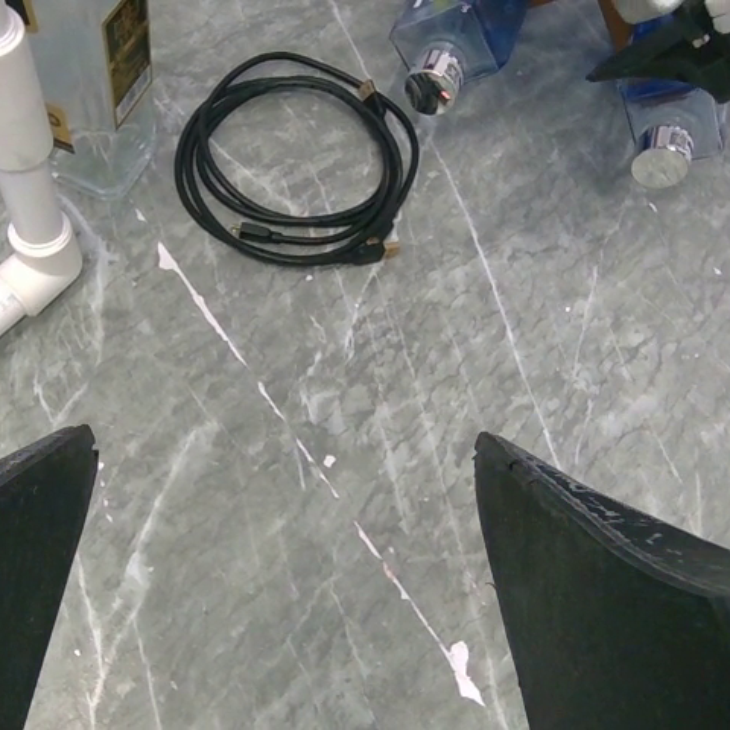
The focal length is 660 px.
Prompt: With a gradient filter shading the upper part of the frame, which of the blue bottle @ (452, 37) or the silver cap @ (663, 158) receives heavier shading?
Response: the blue bottle

Prompt: For someone facing the lens head-on, which arm, right or left, could reach the silver cap @ (663, 158) without crossing their body?
Response: left

Prompt: If the photo is revealed on screen with a downward wipe, which of the blue bottle @ (452, 37) or the silver cap @ (663, 158) shows up first?
Response: the blue bottle

Prompt: If the robot pushed the blue bottle @ (452, 37) sideways toward the silver cap @ (663, 158), would it push to the right or left, as seen by the camera?
Response: right

